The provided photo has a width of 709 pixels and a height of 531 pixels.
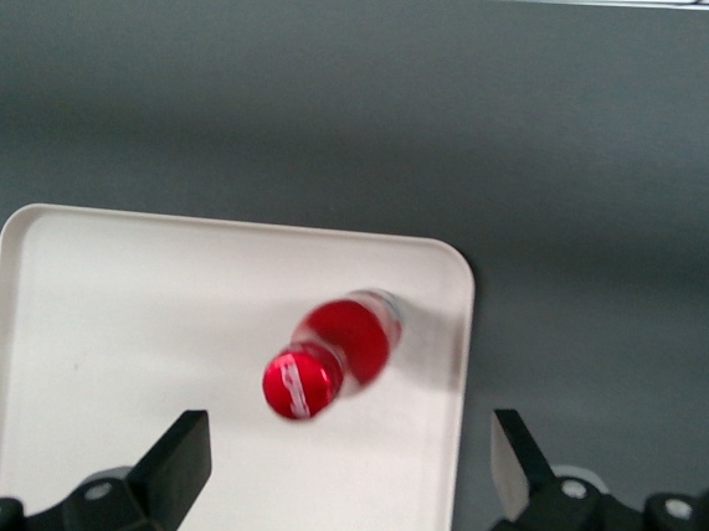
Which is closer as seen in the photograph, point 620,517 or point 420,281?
point 620,517

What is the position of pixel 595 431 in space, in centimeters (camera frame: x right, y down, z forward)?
(17.4, 12.0, 33.8)

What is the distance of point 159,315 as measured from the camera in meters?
0.386

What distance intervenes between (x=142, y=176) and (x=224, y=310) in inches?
4.99

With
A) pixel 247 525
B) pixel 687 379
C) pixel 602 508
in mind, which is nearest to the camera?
pixel 602 508

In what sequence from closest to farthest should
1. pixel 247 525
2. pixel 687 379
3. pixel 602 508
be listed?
pixel 602 508 < pixel 687 379 < pixel 247 525

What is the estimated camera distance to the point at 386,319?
283mm

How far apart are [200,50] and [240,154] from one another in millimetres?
91

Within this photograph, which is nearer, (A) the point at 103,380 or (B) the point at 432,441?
(B) the point at 432,441

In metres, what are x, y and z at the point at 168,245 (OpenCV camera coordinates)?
(-0.147, -0.016, 0.384)

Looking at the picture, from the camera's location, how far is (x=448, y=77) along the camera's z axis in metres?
0.351

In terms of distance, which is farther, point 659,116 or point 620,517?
point 659,116

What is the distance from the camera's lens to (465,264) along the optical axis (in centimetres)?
34.6

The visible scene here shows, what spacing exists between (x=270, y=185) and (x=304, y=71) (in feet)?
0.303

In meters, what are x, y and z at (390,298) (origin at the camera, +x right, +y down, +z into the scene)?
(0.027, 0.024, 0.355)

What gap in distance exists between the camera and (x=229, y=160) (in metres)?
0.377

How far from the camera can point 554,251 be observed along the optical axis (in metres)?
0.341

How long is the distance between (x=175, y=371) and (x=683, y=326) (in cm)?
38.1

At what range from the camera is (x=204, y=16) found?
37.9 centimetres

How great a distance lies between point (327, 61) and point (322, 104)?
0.034 metres

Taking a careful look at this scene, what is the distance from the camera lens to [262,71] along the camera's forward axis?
1.221 ft

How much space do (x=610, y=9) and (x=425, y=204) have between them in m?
0.196

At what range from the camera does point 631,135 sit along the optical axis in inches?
13.09
